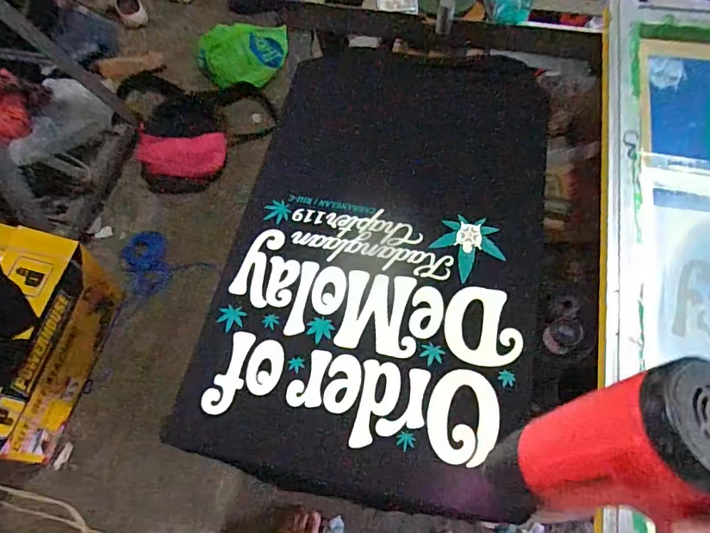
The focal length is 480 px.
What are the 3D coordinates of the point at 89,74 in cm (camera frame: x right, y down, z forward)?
(-110.5, -79.6, 202.4)

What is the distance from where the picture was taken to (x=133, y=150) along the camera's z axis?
6.035 feet

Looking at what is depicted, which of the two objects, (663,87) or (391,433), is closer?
(391,433)

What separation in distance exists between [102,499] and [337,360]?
3.888 ft

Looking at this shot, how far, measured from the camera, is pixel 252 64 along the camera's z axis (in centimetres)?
205.3

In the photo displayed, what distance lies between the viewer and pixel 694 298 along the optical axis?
569mm

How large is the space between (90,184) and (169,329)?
23.39 inches

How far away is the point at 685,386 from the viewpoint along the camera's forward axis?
25.3cm

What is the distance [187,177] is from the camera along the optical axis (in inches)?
75.75

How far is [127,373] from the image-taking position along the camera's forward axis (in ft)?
5.437

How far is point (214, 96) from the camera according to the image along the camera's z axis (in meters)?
2.014

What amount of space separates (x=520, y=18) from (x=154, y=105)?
1.683 metres

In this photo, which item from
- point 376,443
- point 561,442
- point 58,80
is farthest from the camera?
point 58,80

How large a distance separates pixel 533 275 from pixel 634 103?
27.5cm

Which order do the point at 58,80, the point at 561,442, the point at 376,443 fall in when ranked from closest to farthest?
1. the point at 561,442
2. the point at 376,443
3. the point at 58,80

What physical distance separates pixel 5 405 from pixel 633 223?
4.409 ft

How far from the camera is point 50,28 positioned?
2.202m

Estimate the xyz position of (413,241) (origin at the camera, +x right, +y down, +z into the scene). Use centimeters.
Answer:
(7.9, -3.3, 64.8)

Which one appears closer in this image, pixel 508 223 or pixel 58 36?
pixel 508 223

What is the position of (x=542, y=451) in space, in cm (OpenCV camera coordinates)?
(13.3, 13.1, 33.4)

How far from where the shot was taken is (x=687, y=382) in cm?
25.5

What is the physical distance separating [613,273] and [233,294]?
468 mm

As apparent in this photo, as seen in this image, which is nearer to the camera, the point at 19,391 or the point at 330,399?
the point at 330,399
